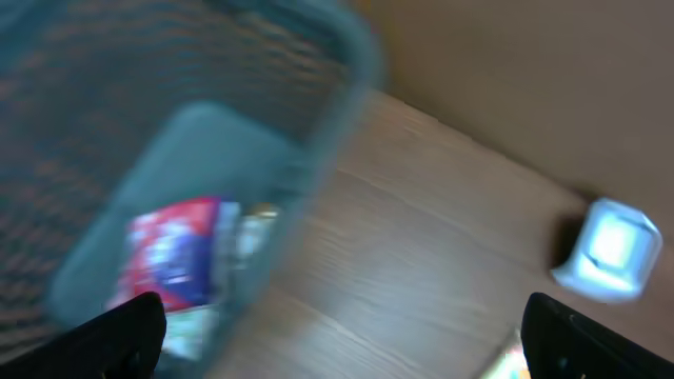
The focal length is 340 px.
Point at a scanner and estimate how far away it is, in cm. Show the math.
Pixel: (617, 247)
Endpoints: (589, 297), (633, 209)
Apparent span = sqrt((633 - 589)^2 + (297 - 209)^2) = 98 px
Real span: about 14.8 cm
Distance from the camera = focal length * real span / apparent span = 340 * 14.8 / 98 = 51.3 cm
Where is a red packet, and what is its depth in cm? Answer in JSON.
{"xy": [169, 258], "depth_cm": 37.4}
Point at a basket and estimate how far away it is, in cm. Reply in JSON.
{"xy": [158, 63], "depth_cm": 42.9}
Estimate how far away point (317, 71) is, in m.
0.354
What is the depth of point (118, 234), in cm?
46.5
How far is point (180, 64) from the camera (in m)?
0.449
